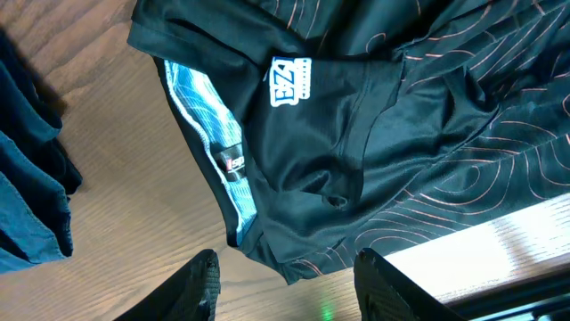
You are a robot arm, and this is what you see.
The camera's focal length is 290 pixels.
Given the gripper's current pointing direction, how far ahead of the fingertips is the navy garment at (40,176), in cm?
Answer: Around 12.0 centimetres.
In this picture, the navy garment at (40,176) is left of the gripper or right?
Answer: Left.
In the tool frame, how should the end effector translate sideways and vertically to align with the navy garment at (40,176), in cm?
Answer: Left: 18.9 centimetres, down: 3.6 centimetres.
